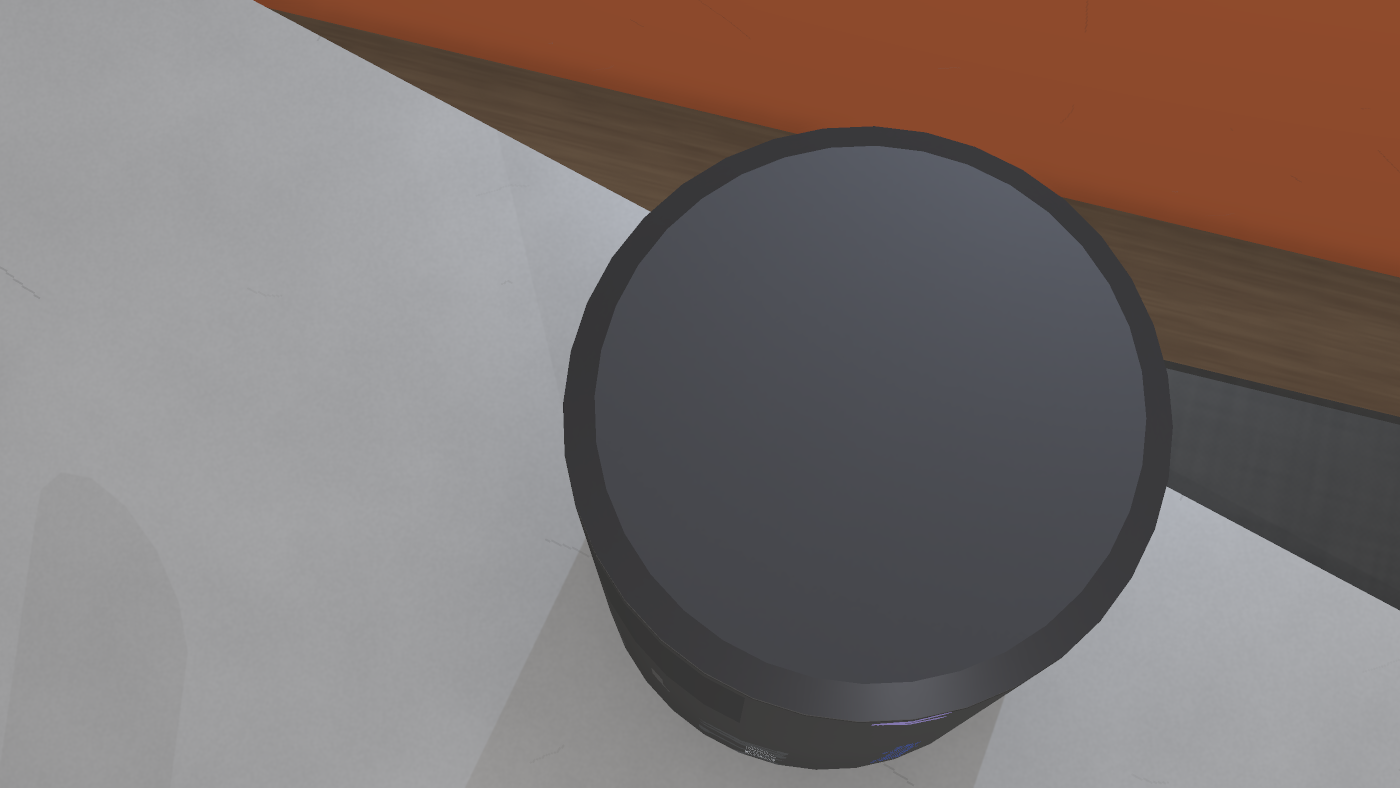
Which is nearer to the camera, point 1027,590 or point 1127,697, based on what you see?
point 1027,590

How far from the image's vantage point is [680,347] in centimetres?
25.9

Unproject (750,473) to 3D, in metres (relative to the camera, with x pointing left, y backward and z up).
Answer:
(-0.006, -0.256, -0.009)

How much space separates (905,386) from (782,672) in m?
0.04

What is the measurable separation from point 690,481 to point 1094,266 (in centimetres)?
5.6

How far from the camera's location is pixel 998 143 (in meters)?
1.18

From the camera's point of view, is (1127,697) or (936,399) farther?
(1127,697)

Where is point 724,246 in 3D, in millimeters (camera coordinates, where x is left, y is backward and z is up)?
(-3, -262, 18)

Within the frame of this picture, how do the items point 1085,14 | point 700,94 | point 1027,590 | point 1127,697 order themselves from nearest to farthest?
1. point 1027,590
2. point 1127,697
3. point 1085,14
4. point 700,94

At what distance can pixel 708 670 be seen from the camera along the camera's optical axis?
0.25m

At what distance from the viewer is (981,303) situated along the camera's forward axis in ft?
0.85

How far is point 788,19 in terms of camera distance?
108.8cm

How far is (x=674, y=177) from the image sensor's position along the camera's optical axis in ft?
4.06

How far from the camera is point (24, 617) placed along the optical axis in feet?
1.19

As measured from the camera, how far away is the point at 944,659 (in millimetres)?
251

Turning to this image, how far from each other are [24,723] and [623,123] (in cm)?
91.5

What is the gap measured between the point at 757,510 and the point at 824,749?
2.44 inches
